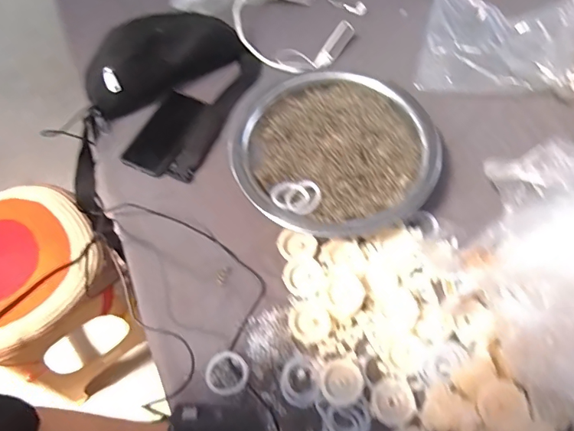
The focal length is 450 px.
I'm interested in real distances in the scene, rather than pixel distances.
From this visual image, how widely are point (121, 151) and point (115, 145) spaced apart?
0.60 inches

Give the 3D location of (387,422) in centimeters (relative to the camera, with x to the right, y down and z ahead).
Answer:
(12.8, 26.4, 57.5)

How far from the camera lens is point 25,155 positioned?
166.9 cm

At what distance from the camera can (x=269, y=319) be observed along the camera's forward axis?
62.7 centimetres

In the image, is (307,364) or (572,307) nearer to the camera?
(572,307)

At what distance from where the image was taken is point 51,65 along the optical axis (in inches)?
70.95

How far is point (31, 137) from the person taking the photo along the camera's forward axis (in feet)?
5.469

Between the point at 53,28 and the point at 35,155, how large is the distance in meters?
0.523

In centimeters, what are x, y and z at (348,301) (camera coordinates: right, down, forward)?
(8.3, 11.5, 60.5)

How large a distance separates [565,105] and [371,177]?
17.10 inches

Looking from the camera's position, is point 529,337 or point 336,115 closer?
point 529,337

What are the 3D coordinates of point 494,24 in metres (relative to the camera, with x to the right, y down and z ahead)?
(0.384, -0.354, 0.831)

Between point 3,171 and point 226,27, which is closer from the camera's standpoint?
point 226,27

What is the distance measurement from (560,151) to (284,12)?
602 millimetres

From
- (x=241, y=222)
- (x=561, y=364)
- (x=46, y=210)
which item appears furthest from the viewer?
(x=46, y=210)

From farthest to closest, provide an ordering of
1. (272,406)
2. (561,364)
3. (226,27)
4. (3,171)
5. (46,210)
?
(3,171), (46,210), (226,27), (272,406), (561,364)

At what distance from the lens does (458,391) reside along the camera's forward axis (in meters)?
0.565

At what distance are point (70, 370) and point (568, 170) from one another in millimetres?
1054

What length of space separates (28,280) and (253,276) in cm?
45.8

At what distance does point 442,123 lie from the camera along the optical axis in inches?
31.38

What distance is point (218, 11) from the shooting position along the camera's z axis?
0.907 m

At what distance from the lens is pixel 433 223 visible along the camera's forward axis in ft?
2.240

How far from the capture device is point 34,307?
80.6 cm
